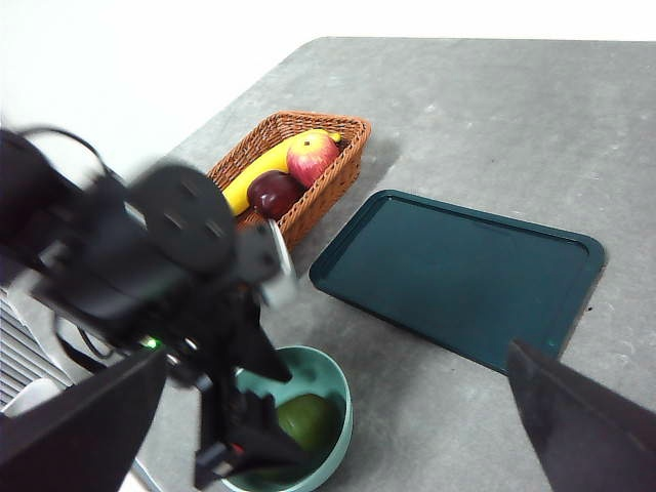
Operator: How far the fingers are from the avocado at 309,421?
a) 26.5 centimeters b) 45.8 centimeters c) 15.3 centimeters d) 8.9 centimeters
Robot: a
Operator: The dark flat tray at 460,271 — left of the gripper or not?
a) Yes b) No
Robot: b
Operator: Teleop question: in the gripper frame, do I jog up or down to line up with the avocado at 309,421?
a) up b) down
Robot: b
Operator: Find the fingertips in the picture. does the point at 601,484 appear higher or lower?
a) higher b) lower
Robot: b
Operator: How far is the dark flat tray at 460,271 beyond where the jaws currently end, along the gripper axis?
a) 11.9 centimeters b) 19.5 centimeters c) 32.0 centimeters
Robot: c
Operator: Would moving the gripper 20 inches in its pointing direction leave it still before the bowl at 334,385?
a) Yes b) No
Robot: b
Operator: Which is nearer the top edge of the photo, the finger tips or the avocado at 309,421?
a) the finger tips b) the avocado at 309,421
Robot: a
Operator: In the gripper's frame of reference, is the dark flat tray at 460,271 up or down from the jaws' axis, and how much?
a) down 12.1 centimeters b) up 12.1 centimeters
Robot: a
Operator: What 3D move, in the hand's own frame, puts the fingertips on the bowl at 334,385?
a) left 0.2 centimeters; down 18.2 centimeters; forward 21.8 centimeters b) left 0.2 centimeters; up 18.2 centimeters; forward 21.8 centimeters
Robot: a
